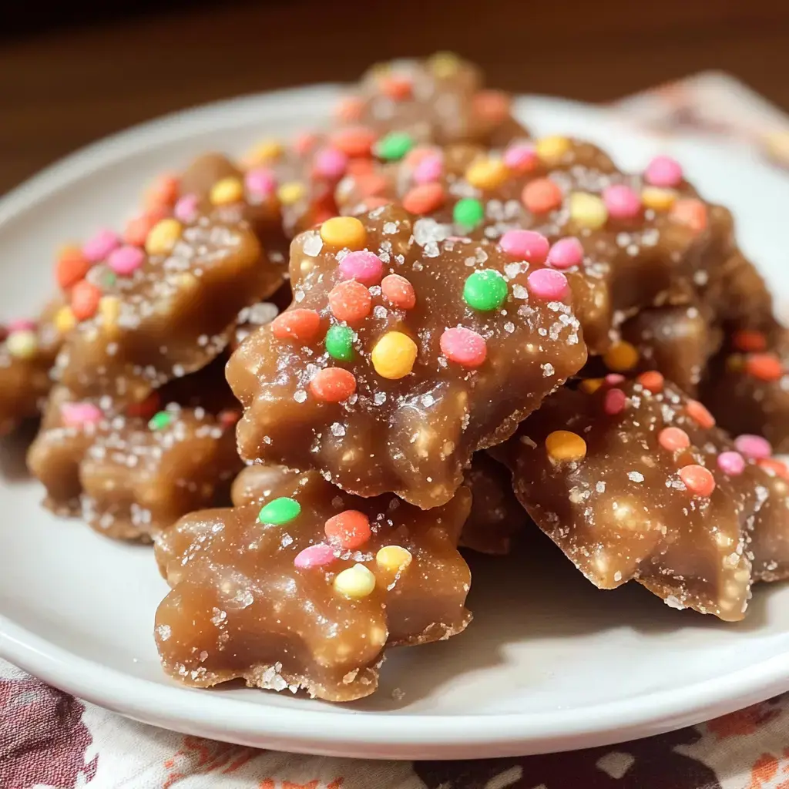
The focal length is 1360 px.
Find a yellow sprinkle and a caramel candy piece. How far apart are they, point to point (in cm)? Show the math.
Yellow sprinkle: pixel (344, 232), depth: about 20.7 cm
Caramel candy piece: pixel (401, 357), depth: about 19.5 cm
Gap in the image plane: about 2.1 cm
Depth gap = 20.7 - 19.5 = 1.2 cm
Total distance = sqrt(gap in the image plane^2 + depth gap^2) = sqrt(2.1^2 + 1.2^2) = 2.4 cm
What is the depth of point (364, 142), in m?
0.272
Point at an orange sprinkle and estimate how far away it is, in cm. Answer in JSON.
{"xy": [297, 325], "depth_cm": 19.8}
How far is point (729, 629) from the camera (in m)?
0.206
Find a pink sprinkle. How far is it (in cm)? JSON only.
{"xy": [525, 245], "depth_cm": 21.3}
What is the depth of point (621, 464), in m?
0.209
